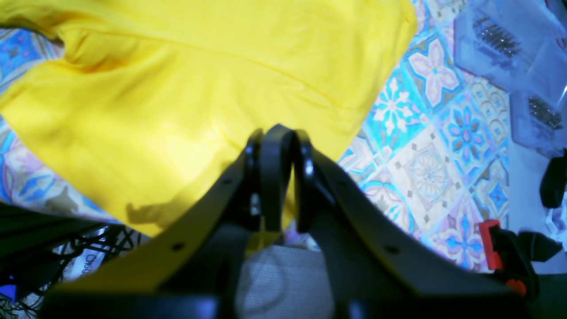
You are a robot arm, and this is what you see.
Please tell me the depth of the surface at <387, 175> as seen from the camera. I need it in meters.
about 0.249 m

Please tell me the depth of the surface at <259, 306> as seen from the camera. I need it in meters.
about 0.181 m

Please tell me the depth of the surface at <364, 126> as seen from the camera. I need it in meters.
about 0.247 m

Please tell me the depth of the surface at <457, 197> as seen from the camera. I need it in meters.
about 0.284 m

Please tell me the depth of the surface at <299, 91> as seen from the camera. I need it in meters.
about 0.222 m

